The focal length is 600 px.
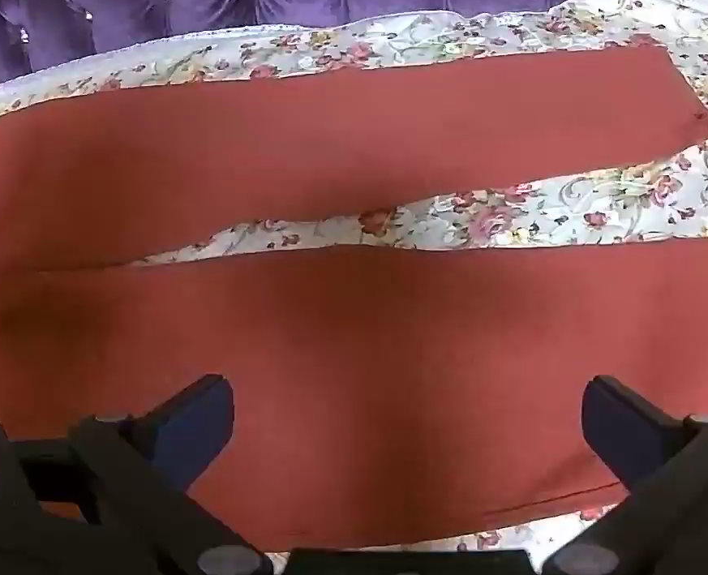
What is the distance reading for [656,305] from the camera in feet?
1.01

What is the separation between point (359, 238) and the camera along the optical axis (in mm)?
377

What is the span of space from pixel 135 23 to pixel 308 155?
0.31 metres

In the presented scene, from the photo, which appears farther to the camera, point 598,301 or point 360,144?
point 360,144

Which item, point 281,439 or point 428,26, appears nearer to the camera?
point 281,439

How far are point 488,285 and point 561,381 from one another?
72 millimetres

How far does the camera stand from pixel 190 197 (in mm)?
418

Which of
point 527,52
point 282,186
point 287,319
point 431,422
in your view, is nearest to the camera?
point 431,422

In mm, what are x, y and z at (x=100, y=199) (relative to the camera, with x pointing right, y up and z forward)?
(-192, 63, 427)

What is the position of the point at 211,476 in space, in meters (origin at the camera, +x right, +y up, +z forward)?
(-0.076, -0.100, 0.303)

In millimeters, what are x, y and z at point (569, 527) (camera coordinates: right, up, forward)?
(101, -117, 262)

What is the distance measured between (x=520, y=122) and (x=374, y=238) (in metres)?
0.14

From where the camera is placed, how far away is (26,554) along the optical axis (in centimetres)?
5.6

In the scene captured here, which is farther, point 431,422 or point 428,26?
point 428,26

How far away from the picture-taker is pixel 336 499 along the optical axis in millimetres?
285

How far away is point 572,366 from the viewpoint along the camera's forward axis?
0.30 meters

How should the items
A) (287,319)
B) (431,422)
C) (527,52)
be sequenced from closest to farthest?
1. (431,422)
2. (287,319)
3. (527,52)

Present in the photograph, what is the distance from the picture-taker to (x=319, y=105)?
1.514 ft

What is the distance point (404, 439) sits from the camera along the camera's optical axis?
0.30 meters

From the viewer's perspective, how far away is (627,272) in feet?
1.06

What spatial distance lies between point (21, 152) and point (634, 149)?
20.31 inches

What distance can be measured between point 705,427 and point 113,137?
493 mm

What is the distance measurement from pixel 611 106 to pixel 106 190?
387mm
